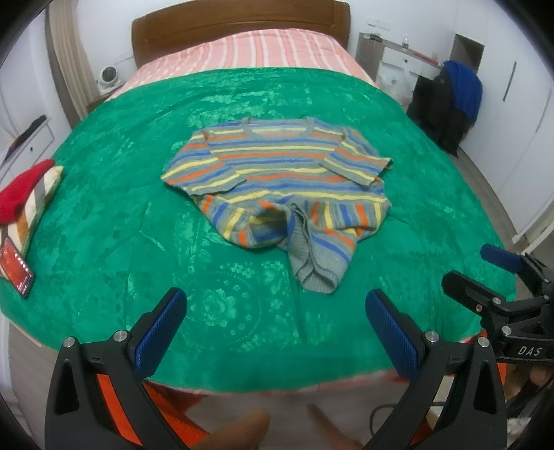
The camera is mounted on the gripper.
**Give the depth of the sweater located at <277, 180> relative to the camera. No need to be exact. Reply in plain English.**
Close to 406 millimeters.

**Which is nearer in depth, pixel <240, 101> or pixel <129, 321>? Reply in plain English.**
Pixel <129, 321>, I think.

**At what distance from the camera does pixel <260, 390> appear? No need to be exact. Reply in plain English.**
224 millimeters.

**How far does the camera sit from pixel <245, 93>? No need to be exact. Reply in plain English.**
I'd say 660 millimeters.

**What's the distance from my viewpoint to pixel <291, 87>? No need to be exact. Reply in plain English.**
About 706 millimeters from the camera.

